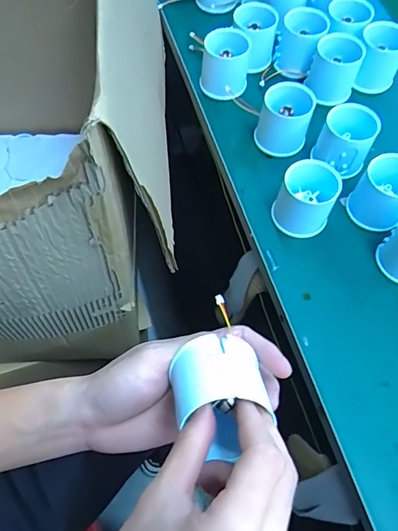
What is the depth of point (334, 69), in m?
0.479
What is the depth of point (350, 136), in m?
0.425
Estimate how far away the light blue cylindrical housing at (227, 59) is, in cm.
50.7
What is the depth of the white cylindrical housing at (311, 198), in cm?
42.2
